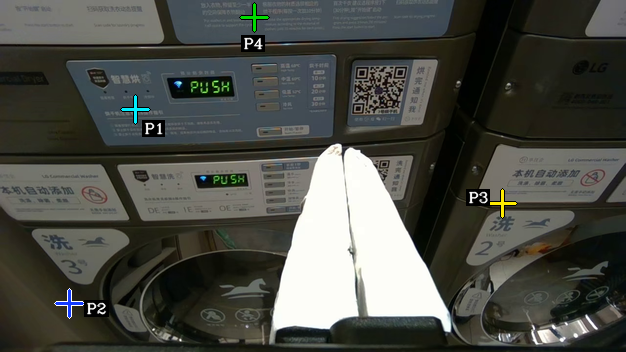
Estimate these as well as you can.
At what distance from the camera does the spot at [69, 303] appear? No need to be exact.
about 64 cm

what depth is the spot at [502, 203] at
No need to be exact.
about 52 cm

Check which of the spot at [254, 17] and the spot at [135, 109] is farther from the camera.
the spot at [135, 109]

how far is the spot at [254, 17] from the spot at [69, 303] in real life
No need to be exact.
about 68 cm

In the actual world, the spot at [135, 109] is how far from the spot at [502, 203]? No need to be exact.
about 55 cm

